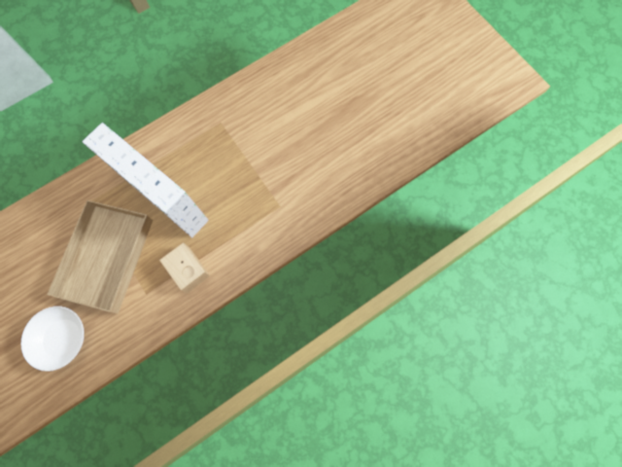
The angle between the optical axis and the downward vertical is 16 degrees.
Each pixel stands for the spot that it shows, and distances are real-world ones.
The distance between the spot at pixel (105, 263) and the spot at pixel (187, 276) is 220 mm.
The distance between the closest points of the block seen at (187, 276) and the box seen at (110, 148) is 25 mm.
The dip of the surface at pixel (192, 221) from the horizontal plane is 90 degrees.
